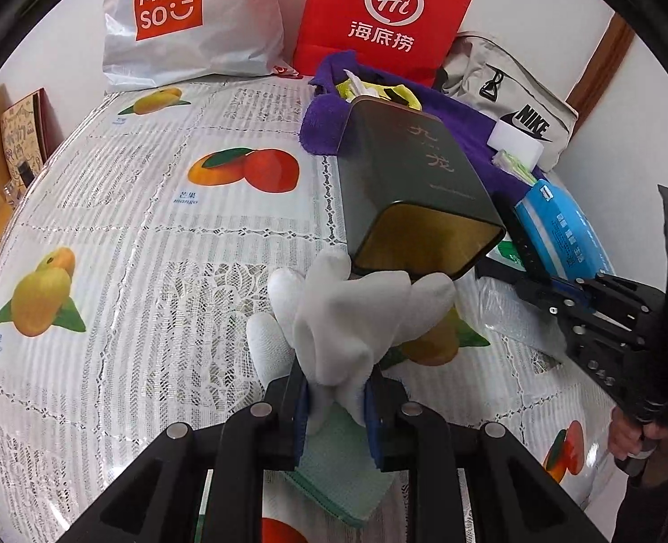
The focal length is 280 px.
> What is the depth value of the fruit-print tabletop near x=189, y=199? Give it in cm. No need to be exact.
~16 centimetres
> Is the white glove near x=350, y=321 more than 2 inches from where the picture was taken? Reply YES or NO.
YES
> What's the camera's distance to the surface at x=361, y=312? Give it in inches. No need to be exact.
~4 inches
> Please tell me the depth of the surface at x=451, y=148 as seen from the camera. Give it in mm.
~157 millimetres
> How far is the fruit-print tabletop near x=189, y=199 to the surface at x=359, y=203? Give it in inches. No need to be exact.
~4 inches
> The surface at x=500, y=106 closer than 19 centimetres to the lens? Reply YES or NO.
NO
